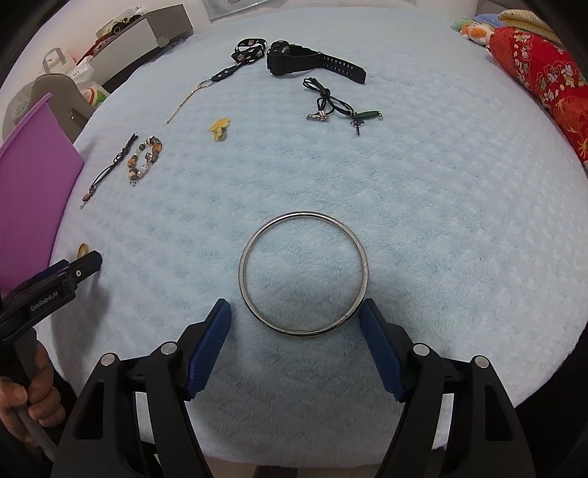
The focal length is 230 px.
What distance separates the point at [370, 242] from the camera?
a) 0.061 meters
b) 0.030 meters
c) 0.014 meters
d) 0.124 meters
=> d) 0.124 meters
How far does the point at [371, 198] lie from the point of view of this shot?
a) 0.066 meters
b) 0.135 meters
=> b) 0.135 meters
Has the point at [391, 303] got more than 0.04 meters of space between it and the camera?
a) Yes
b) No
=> a) Yes
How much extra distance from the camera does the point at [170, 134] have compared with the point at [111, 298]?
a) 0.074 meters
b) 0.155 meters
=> a) 0.074 meters
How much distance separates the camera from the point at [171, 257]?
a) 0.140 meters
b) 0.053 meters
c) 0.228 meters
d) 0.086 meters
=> a) 0.140 meters
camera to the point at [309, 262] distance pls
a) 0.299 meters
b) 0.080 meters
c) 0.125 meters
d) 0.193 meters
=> c) 0.125 meters
